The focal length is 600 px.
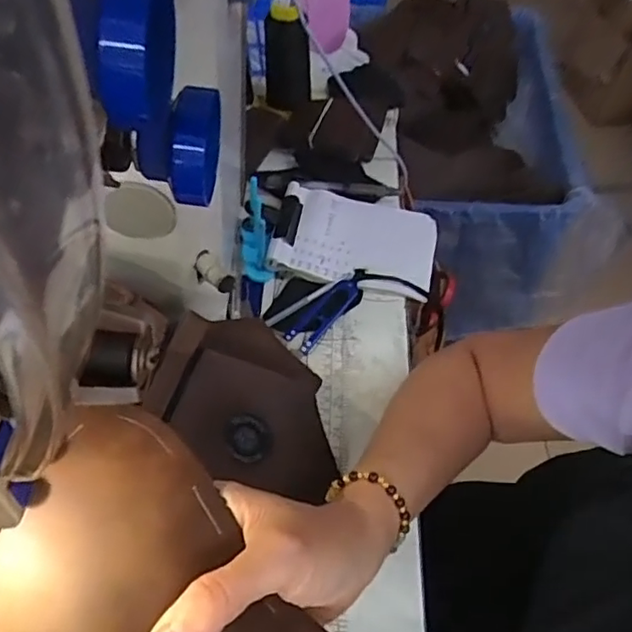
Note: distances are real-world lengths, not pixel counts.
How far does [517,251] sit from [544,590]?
22.74 inches

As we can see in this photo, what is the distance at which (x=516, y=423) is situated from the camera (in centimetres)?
39.9

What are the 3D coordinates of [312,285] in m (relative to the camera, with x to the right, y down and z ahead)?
(-0.003, -0.026, 0.516)

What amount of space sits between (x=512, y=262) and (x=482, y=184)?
0.208 metres

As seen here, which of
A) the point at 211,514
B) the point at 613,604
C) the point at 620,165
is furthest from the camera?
the point at 620,165

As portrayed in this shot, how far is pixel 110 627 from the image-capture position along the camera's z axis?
8.02 inches

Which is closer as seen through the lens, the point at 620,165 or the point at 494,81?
the point at 494,81

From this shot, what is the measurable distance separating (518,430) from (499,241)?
1.531 ft

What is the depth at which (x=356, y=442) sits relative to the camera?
430 millimetres

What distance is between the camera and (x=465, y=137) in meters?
0.869

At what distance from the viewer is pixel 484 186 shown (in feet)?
3.246

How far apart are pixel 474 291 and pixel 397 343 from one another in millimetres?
408

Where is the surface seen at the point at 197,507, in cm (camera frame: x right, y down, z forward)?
(-4.7, 7.6, 23.7)

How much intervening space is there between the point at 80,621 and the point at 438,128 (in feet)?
2.572

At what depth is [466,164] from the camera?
91.7cm

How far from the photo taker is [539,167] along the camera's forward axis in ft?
3.341

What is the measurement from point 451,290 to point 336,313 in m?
0.132

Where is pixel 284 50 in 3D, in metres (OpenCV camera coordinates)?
(-0.033, -0.282, 0.633)

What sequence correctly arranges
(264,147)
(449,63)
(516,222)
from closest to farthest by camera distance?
(264,147)
(516,222)
(449,63)

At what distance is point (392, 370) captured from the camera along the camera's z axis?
1.527 ft

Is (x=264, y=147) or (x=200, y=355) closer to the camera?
(x=200, y=355)

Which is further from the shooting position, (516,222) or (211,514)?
(516,222)

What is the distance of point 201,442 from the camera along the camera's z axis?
0.376 meters
